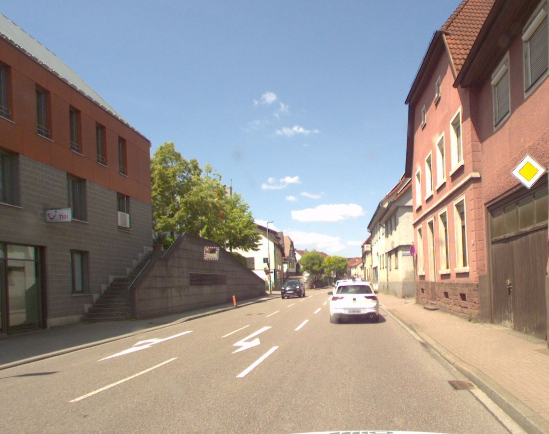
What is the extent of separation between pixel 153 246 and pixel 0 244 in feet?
37.6

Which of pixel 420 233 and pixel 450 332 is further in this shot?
pixel 420 233

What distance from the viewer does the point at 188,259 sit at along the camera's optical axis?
78.6ft

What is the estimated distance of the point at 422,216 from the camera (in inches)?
681

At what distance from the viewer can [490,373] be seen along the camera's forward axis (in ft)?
16.1

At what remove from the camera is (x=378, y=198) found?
105 feet

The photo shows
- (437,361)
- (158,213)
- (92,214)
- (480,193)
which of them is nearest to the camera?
(437,361)

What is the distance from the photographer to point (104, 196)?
2065cm

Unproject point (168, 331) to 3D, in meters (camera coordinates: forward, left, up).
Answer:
(14.43, 3.50, -3.91)

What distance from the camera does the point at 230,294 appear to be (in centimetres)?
3119

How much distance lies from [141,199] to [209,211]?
21.7 feet

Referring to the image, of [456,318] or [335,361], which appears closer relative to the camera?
[335,361]

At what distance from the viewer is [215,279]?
28.1 meters

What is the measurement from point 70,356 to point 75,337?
3.84 metres

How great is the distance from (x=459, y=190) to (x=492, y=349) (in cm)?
651

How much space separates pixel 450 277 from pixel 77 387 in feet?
36.5

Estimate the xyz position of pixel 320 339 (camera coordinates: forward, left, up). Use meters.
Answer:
(9.85, -1.18, -3.05)

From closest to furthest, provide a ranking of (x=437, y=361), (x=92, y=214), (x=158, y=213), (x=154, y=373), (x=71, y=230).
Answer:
(x=437, y=361)
(x=154, y=373)
(x=71, y=230)
(x=92, y=214)
(x=158, y=213)

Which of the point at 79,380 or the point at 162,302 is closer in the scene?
the point at 79,380

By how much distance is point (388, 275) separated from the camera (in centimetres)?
3072

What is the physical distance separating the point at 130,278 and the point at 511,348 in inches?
739

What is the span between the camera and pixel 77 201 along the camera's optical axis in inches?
758

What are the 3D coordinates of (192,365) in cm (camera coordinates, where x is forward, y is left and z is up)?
(746, 143, -267)
